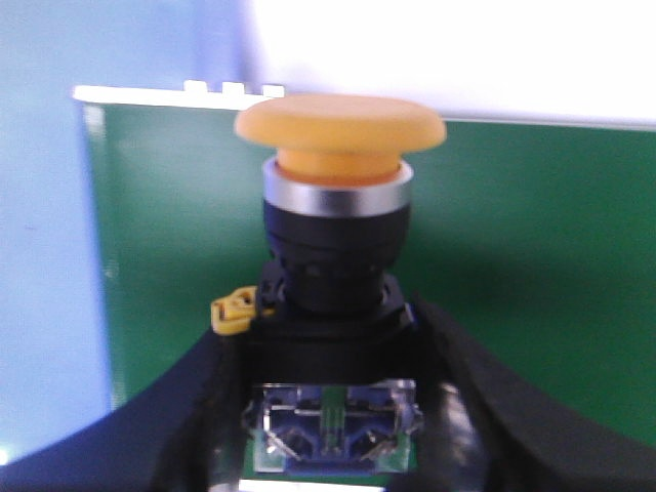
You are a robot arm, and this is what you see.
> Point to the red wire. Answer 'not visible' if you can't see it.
not visible
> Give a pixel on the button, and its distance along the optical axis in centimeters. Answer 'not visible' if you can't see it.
(338, 236), 10 cm
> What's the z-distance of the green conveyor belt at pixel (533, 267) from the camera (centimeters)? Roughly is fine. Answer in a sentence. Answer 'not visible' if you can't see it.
The camera sees the green conveyor belt at pixel (533, 267) at a depth of 19 cm.
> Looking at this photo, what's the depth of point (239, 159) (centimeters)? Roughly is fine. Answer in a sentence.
From the lens, point (239, 159) is about 19 cm away.
